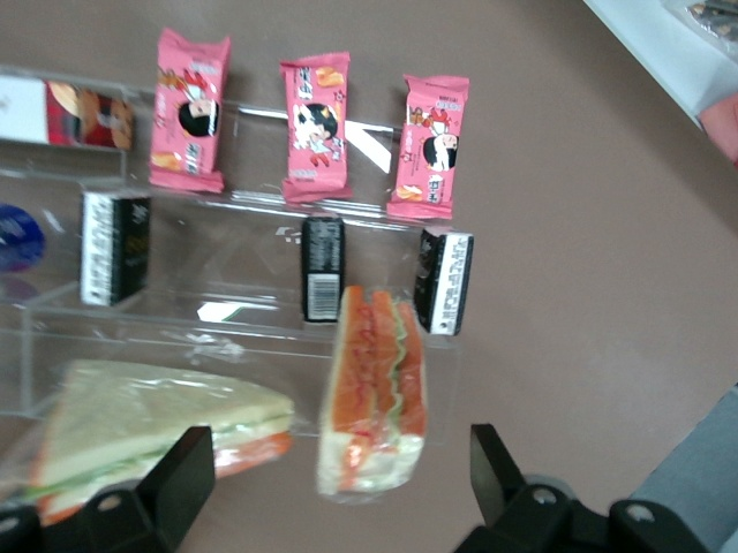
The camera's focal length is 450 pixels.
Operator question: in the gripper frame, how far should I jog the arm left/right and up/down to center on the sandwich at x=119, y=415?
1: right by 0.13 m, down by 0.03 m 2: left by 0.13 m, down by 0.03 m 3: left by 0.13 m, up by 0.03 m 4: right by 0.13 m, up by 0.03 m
2
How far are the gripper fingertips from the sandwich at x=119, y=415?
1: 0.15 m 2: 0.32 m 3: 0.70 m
1
